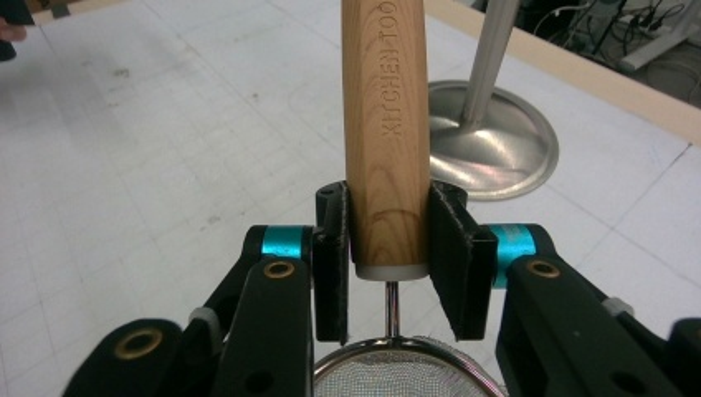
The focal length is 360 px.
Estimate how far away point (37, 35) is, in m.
0.433
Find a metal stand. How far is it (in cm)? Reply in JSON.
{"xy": [493, 136], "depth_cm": 28.7}
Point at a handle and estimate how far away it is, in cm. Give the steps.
Pixel: (386, 80)
Opposite edges: (346, 141), (427, 138)
Size in pixels = √((427 − 346)² + (141 − 138)²) = 81 px
Actual size ≈ 2.3 cm
Distance = focal length × actual size ÷ size in pixels = 360 × 2.3 ÷ 81 = 10.2 cm
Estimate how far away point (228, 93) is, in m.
0.352
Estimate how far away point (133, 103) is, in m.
0.346
